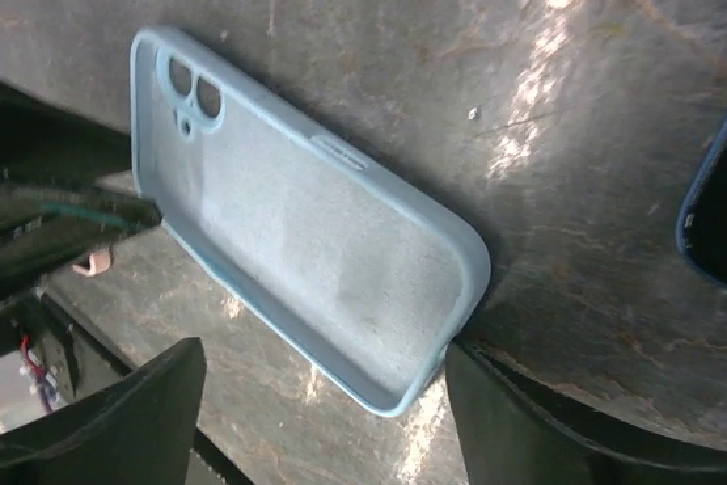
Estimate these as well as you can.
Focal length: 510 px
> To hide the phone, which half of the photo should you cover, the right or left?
Right
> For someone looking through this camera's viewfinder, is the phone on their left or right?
Right
